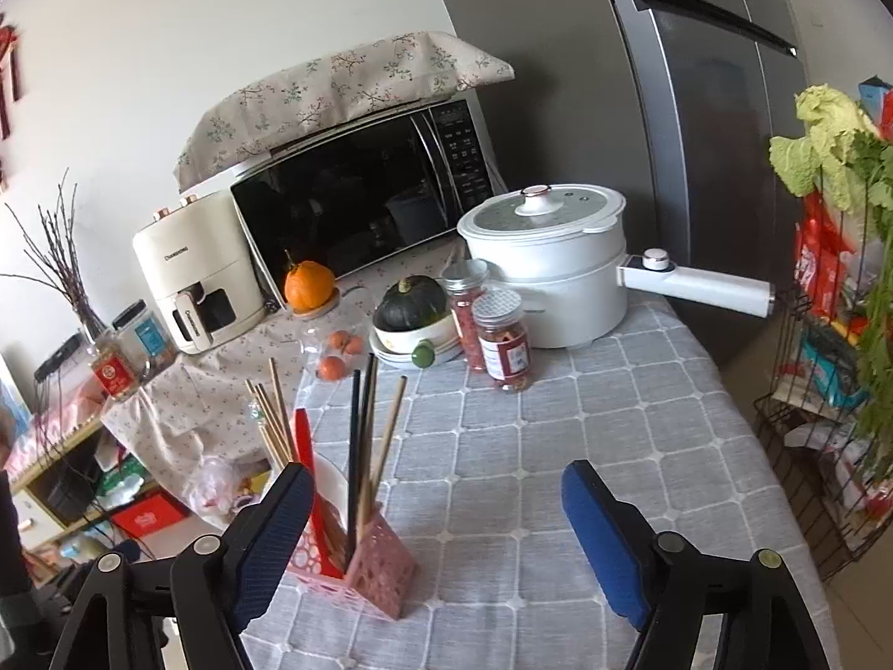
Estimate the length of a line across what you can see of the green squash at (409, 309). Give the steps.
Physical size ~ 7.8 cm
Edges: (399, 281), (417, 329)
Size in pixels = sqrt((417 - 399)**2 + (329 - 281)**2) = 51 px
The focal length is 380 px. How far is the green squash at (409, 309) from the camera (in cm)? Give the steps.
Distance = focal length * physical size / size in pixels = 380 * 7.8 / 51 = 58.1 cm
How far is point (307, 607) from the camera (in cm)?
31.2
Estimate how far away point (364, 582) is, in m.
0.25
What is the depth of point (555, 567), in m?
0.29
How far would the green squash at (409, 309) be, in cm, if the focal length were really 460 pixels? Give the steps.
Distance = focal length * physical size / size in pixels = 460 * 7.8 / 51 = 70.4 cm
